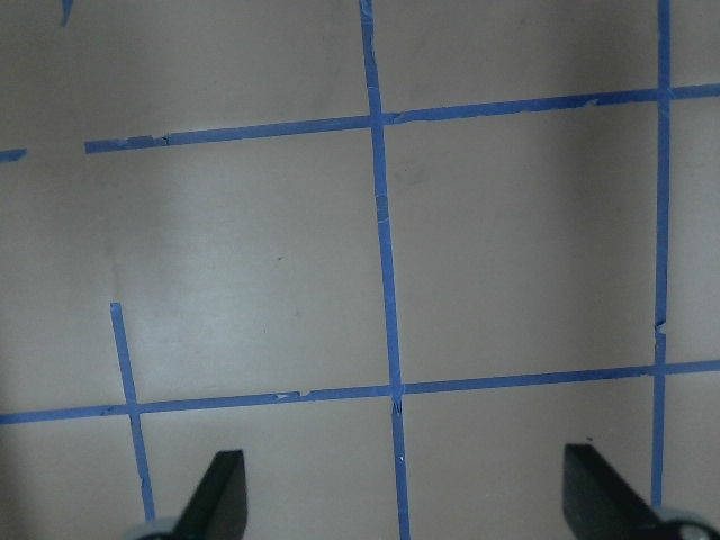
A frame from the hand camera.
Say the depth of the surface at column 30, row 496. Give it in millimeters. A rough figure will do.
The camera's distance to the surface at column 30, row 496 comes out to 505 millimetres.

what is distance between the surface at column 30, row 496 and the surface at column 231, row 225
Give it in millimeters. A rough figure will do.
Taking depth into account, the surface at column 30, row 496 and the surface at column 231, row 225 are 336 millimetres apart.

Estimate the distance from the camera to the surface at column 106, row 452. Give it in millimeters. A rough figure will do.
Measured from the camera, the surface at column 106, row 452 is 494 millimetres away.

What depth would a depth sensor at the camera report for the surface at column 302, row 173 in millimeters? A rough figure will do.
The camera depth at the surface at column 302, row 173 is 444 millimetres.

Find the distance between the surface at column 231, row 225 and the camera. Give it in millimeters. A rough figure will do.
The surface at column 231, row 225 sits 453 millimetres from the camera.

